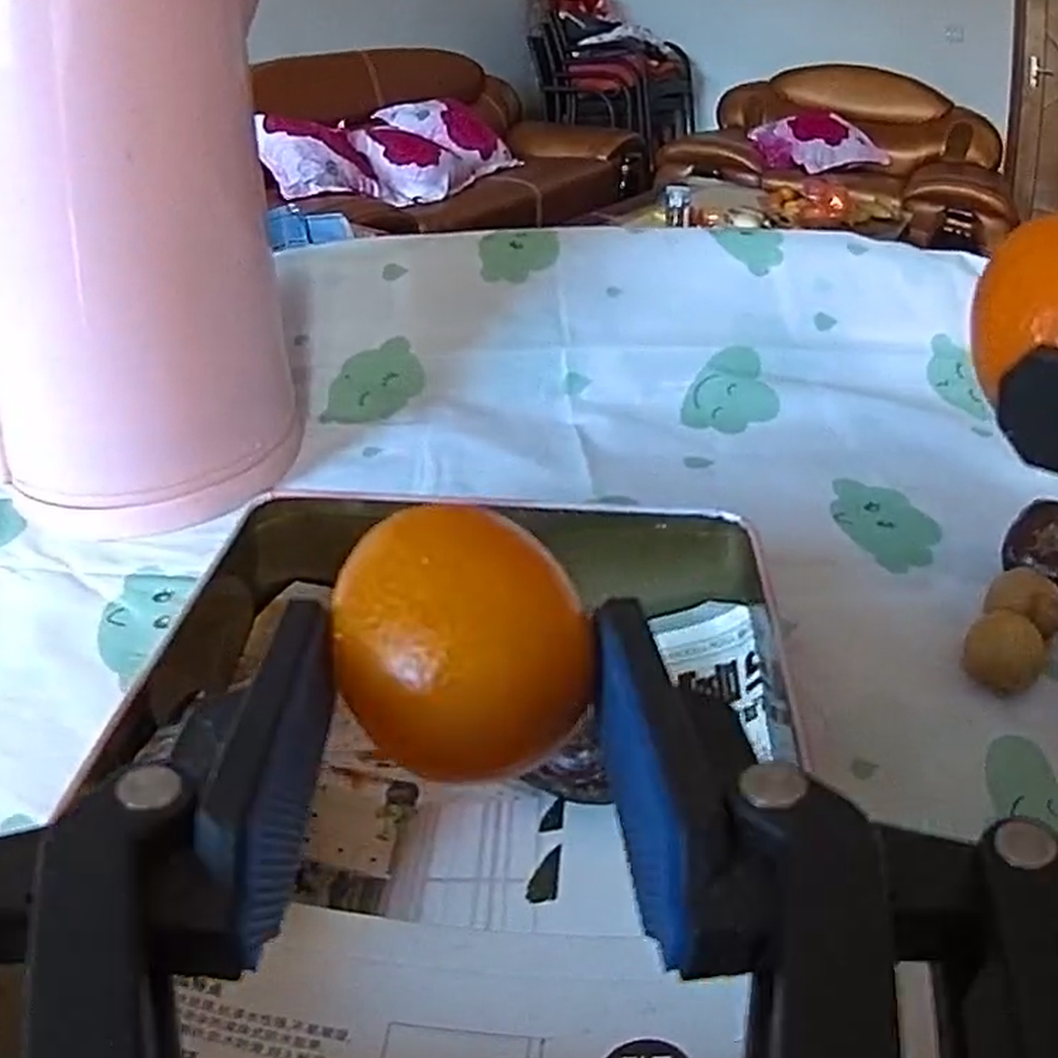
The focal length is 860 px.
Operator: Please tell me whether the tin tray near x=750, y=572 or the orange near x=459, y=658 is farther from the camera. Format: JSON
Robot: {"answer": "tin tray"}
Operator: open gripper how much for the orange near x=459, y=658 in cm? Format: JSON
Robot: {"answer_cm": 3.4}
